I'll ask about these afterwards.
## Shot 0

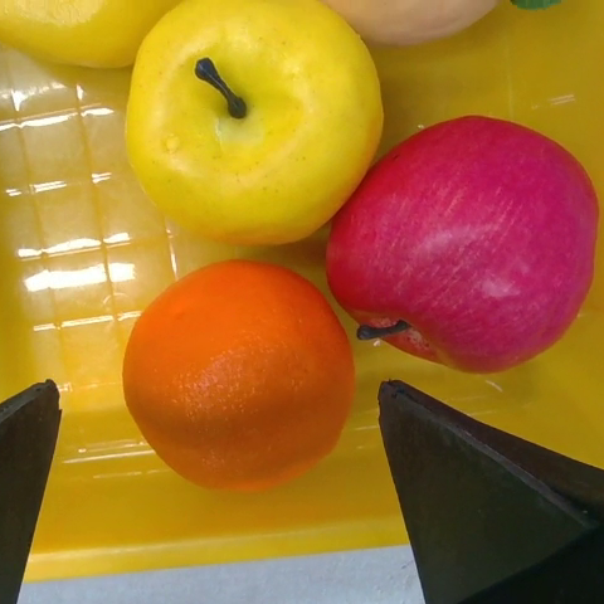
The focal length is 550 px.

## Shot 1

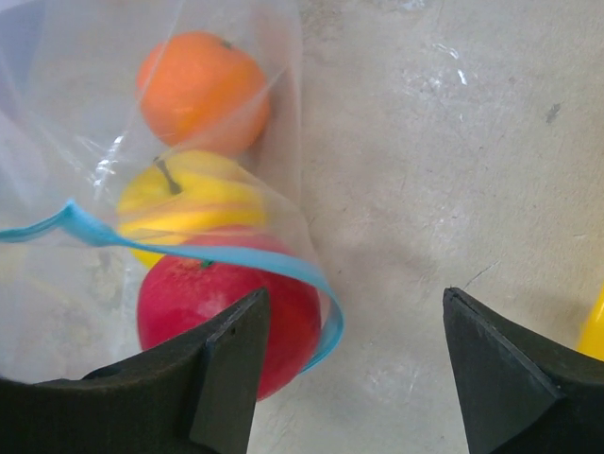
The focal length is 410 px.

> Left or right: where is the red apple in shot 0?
right
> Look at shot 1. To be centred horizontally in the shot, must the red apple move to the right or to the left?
right
